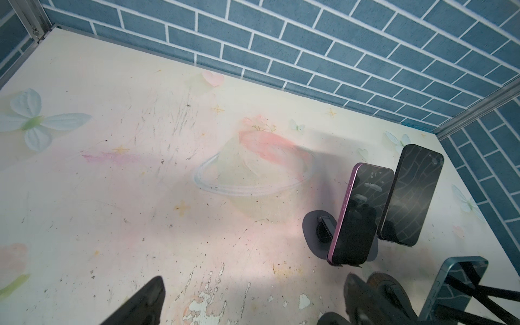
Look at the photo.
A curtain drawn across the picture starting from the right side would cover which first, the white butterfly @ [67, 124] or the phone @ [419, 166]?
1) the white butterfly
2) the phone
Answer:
2)
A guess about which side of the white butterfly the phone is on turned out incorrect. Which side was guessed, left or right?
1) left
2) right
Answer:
1)
